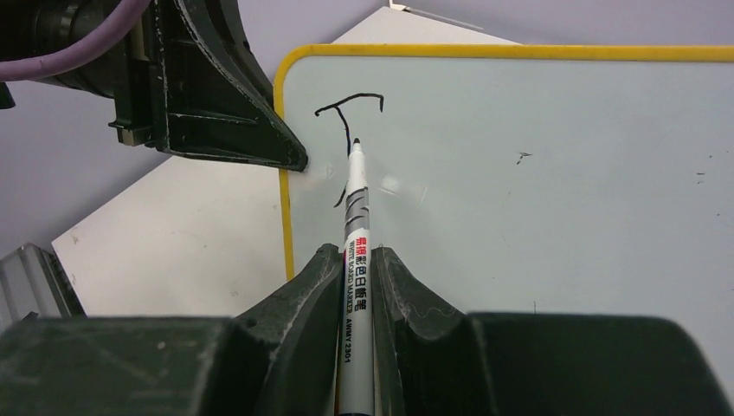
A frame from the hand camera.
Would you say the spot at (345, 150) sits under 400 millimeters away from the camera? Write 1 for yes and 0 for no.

1

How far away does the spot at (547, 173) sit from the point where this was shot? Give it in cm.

18.0 centimeters

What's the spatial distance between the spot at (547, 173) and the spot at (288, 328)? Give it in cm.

15.6 centimeters

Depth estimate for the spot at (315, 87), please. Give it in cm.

20.5 centimeters

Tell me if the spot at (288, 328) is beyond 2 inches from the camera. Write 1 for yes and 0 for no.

1

